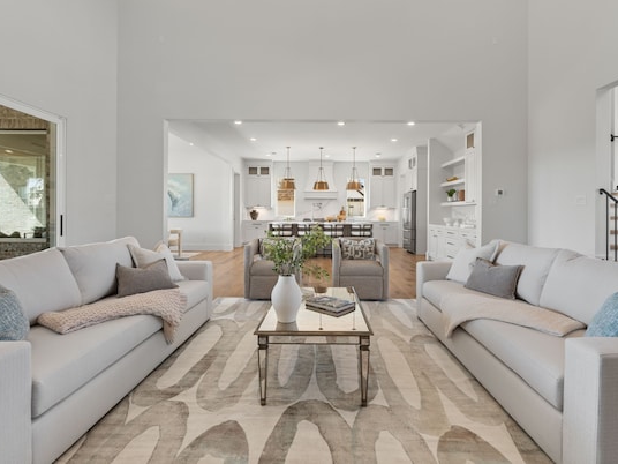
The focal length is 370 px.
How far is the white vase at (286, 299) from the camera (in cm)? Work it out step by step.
Endpoints: (286, 274), (286, 323)
True size ≈ 34.5 cm
Size in the image = 323 - 274 = 49 px
Depth = focal length * true size / size in the image = 370 * 34.5 / 49 = 260.5 cm
